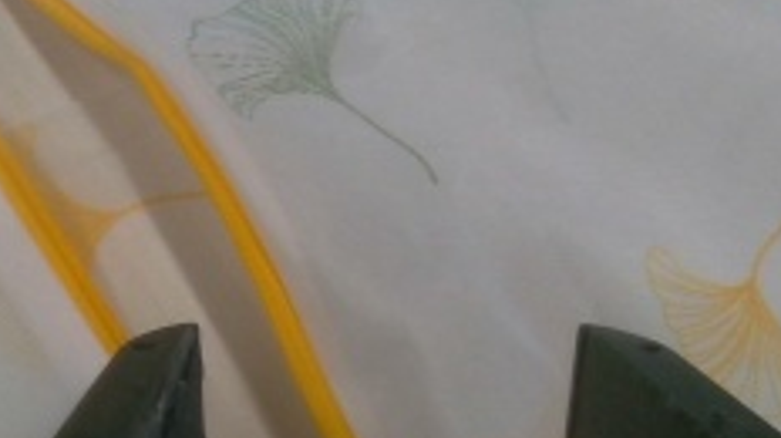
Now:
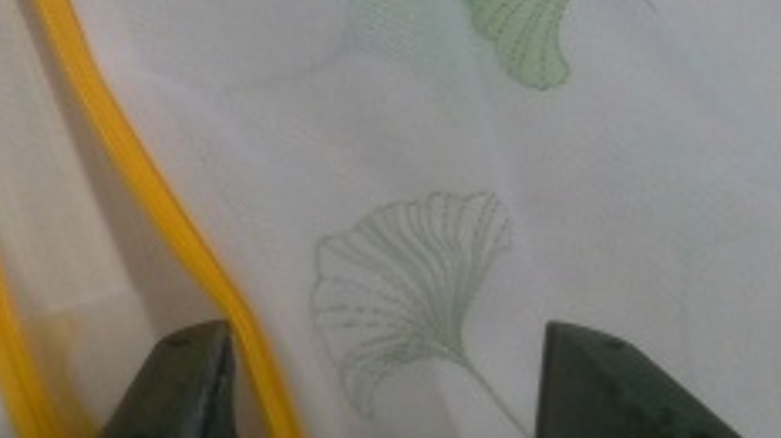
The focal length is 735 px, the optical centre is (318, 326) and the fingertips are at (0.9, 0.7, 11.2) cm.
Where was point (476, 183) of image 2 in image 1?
out of view
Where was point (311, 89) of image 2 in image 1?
out of view
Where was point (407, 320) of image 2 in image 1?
[275, 62]
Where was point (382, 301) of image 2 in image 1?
[251, 49]
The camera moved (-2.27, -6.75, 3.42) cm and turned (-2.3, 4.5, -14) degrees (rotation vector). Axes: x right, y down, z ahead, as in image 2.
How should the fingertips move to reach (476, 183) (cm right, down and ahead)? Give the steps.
In image 1: out of view, so can't triangulate
Depth by eye ~ 14.9 cm
Right of the camera = (x - centre x) * depth / focal length = (476 - 318) * 14.9 / 735 = 3.2 cm
Down from the camera = (y - centre y) * depth / focal length = (183 - 326) * 14.9 / 735 = -2.9 cm
Offset = (right, down, depth) - fingertips = (3.2, -2.9, 14.9) - (0.9, 0.7, 11.2) = (2.3, -3.6, 3.7) cm
Between the fingers? no
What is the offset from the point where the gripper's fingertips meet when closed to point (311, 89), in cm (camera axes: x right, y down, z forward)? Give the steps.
In image 1: out of view, so can't triangulate
Depth by eye ~ 14.2 cm
Right of the camera = (x - centre x) * depth / focal length = (311 - 318) * 14.2 / 735 = -0.1 cm
Down from the camera = (y - centre y) * depth / focal length = (89 - 326) * 14.2 / 735 = -4.6 cm
Offset = (right, down, depth) - fingertips = (-0.1, -4.6, 14.2) - (0.9, 0.7, 11.2) = (-1.0, -5.3, 3.0) cm
Between the fingers? no
